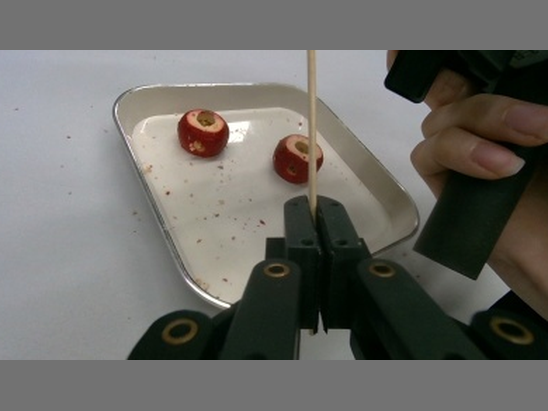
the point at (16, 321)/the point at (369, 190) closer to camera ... point at (16, 321)
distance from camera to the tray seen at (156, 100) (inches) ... 7.5
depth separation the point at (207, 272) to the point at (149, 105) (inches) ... 2.0
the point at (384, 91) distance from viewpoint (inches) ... 13.6
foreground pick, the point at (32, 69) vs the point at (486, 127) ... point at (486, 127)
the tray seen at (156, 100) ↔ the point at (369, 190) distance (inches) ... 6.0
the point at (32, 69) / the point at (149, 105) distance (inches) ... 3.1
